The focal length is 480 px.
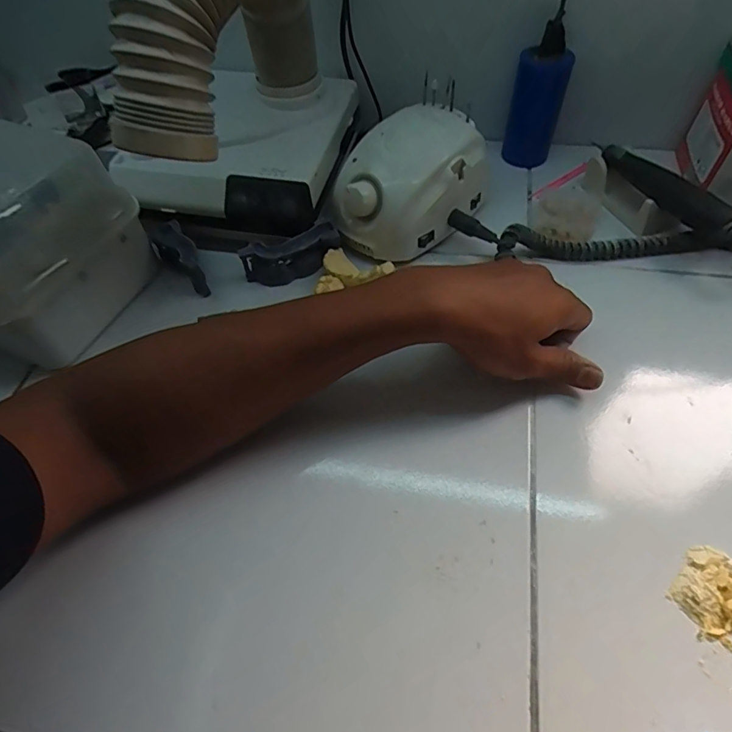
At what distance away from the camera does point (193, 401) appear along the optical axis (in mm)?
280

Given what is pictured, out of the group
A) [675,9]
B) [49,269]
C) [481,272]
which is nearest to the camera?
[481,272]

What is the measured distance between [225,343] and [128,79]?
148mm

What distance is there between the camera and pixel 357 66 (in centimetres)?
49.6

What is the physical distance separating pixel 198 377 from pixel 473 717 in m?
0.239

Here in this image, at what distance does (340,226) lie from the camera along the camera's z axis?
431 mm

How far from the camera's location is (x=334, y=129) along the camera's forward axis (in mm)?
458

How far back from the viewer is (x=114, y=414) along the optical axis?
0.265m

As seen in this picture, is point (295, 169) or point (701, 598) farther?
point (295, 169)

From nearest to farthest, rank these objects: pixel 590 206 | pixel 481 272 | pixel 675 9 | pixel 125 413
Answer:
pixel 125 413 → pixel 481 272 → pixel 590 206 → pixel 675 9

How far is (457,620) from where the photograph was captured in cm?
28.0

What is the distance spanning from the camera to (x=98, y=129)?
0.438 meters

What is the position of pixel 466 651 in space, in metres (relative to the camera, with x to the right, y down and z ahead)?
(0.057, 0.162, 0.272)

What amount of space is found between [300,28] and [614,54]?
0.329m

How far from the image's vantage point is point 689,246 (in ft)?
1.395

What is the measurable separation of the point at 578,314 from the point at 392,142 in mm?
214

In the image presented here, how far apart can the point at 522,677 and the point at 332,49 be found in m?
0.530

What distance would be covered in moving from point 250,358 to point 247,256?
16.1 centimetres

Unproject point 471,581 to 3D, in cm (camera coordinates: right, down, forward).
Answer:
(6.4, 13.0, 29.0)

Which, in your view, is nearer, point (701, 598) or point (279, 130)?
point (701, 598)

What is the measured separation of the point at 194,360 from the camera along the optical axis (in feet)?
0.931

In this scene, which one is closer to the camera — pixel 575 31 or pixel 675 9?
pixel 575 31

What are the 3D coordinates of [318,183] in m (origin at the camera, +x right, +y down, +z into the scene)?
(-0.042, -0.164, 0.432)
